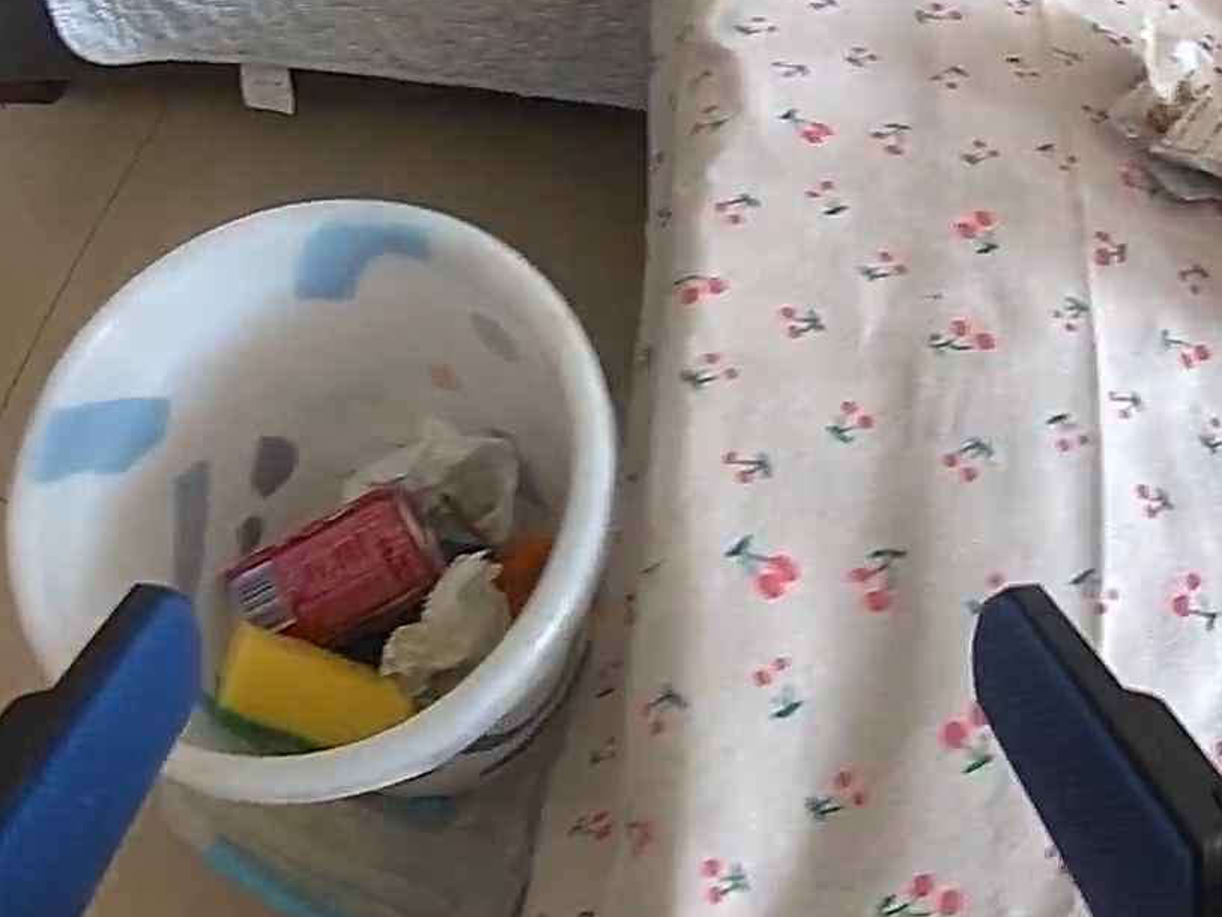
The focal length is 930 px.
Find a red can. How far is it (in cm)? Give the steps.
Location: (361, 567)
Opposite edges: (308, 524), (362, 628)
Size in pixels = √((362 - 308)² + (628 - 524)²) = 117 px
True size ≈ 4.7 cm
Distance = focal length × true size / size in pixels = 930 × 4.7 / 117 = 37.4 cm
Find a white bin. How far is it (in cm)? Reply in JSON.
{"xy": [293, 343], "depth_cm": 33.5}
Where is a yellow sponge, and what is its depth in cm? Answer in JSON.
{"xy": [277, 681], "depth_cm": 26.8}
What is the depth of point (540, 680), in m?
0.236
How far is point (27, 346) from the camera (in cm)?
64.2
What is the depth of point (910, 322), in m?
0.252
